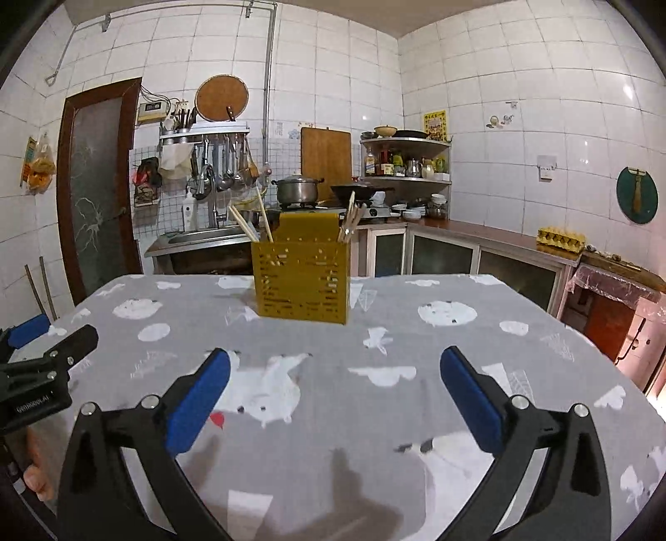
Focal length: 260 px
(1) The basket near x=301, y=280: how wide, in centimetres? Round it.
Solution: 15cm.
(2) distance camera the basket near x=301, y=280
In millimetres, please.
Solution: 392mm.
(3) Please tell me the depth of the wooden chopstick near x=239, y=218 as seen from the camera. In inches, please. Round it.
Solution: 14in.
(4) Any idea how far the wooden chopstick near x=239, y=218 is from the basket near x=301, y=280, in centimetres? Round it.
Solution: 14cm.
